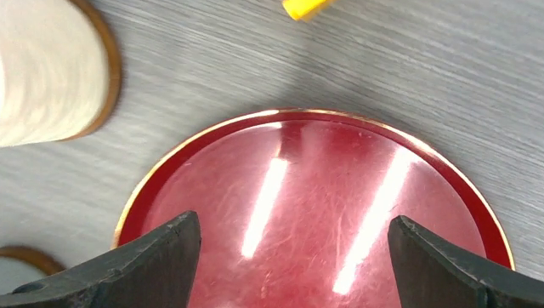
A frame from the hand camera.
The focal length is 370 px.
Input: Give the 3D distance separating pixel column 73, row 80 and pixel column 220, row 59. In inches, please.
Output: roughly 3.6 in
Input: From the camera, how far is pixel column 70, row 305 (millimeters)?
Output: Looks like 68 mm.
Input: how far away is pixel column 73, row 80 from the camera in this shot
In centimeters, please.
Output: I'd estimate 23.4 cm.
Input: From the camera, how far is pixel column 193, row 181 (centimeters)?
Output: Close to 28.4 cm.
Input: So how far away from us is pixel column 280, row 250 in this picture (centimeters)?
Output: The camera is 28.5 cm from pixel column 280, row 250.
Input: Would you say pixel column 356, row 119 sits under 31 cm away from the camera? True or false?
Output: true
